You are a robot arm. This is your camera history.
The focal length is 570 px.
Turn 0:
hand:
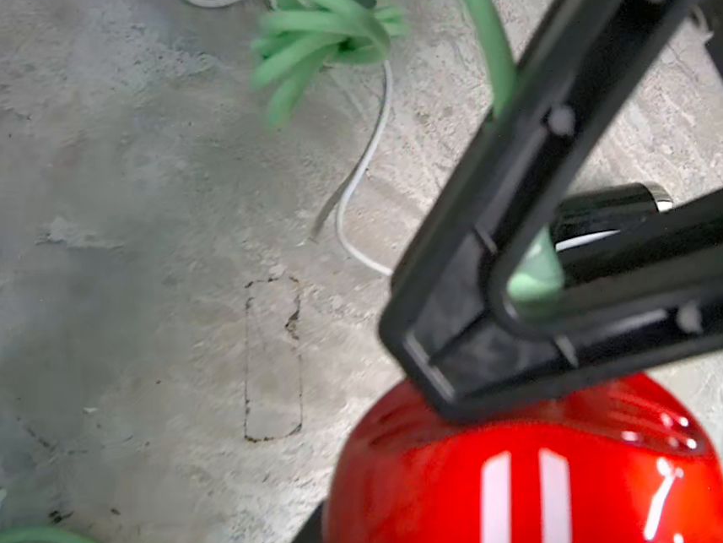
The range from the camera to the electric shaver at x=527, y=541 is 6.7 cm.
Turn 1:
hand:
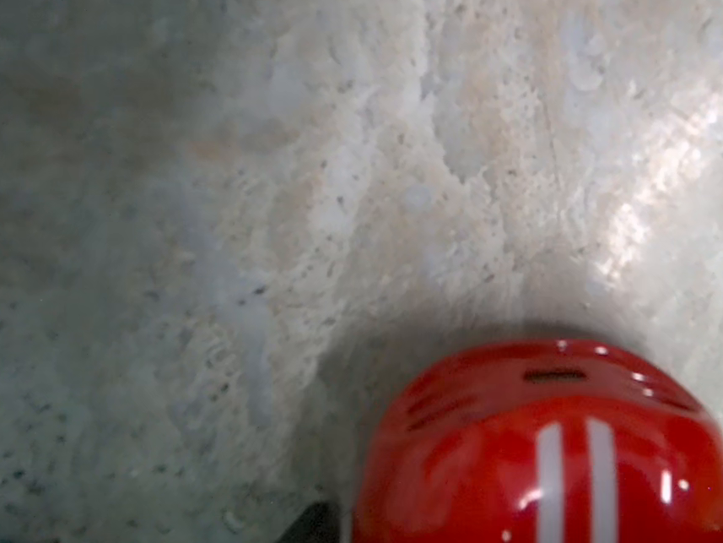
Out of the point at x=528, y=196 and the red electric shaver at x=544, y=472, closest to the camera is the red electric shaver at x=544, y=472.
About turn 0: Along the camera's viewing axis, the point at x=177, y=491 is 21.4 cm out.
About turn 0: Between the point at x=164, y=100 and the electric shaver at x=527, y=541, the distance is 22.2 cm.
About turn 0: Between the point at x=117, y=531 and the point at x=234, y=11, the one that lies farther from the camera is the point at x=234, y=11.
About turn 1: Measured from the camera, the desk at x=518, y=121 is 8.5 cm away.
